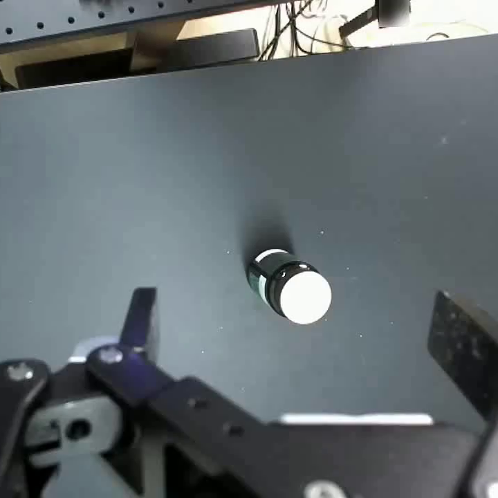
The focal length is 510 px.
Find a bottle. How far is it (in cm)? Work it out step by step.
Position in the image: (287, 283)
Endpoints: (269, 306), (308, 264)
Span in the image = sqrt((308 - 269)^2 + (306 - 264)^2) = 57 px
Actual span: about 6.0 cm
Distance from the camera = focal length * actual span / span in the image = 510 * 6.0 / 57 = 53.7 cm
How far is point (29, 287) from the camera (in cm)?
57.9
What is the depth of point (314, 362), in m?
0.664
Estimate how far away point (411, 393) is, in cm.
70.0
